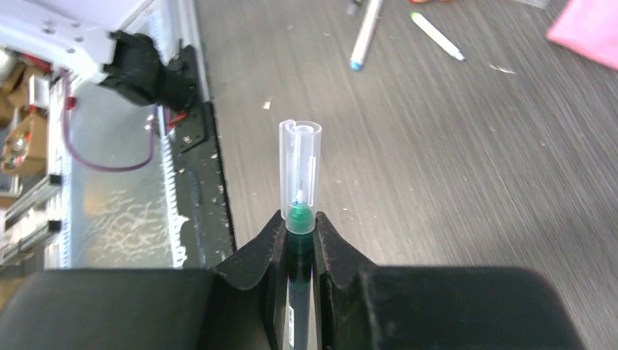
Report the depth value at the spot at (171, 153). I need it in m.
0.552

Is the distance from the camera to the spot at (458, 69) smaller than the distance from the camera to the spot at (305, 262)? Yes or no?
No

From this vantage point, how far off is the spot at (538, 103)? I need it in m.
0.289

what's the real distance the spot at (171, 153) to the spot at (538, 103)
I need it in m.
0.522

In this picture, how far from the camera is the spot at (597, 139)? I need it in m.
0.263

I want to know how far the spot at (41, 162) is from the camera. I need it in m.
2.495

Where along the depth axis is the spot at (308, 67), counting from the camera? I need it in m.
0.433

